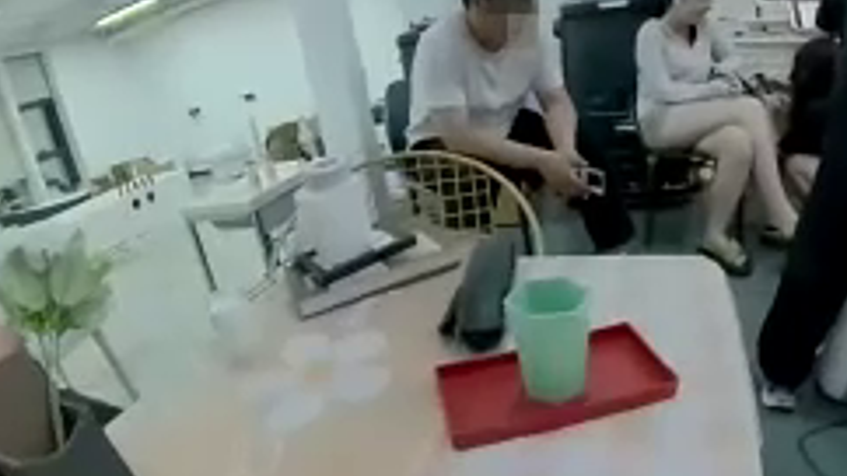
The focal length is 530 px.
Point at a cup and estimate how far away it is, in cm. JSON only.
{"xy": [551, 320], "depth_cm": 39.3}
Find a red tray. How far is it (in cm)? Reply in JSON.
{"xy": [481, 390], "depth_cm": 46.6}
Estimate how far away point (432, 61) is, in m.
1.645
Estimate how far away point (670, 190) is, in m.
2.355
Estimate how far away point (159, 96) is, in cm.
502.4
